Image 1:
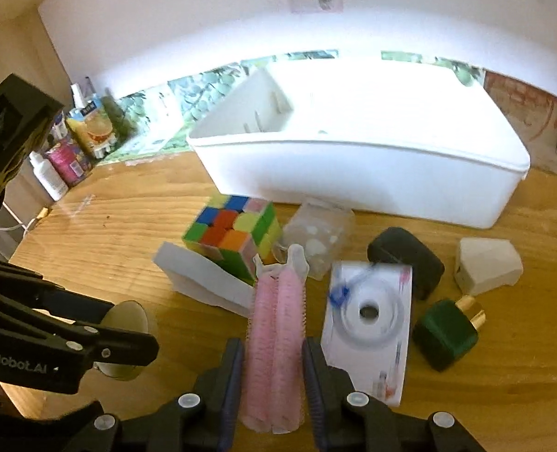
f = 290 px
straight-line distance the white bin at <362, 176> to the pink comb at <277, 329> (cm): 16.0
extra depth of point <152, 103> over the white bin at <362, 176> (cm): 27.2
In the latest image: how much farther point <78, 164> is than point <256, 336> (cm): 37.1
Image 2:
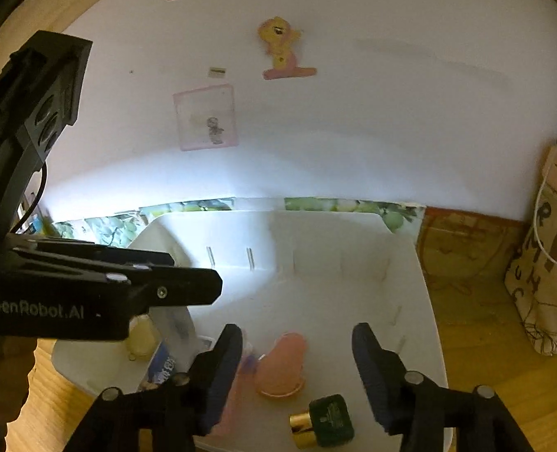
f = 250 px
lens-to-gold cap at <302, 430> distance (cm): 13.5
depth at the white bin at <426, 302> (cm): 15.2
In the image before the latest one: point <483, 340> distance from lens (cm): 15.9
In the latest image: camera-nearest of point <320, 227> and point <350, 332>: point <350, 332>
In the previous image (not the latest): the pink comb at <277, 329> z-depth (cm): 11.2
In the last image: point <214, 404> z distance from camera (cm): 6.9
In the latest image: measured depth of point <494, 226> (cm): 23.2
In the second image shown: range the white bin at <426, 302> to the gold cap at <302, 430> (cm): 12.8
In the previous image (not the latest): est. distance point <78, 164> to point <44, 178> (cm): 8.2
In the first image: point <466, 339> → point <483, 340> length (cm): 5.0
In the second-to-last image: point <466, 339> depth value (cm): 13.4
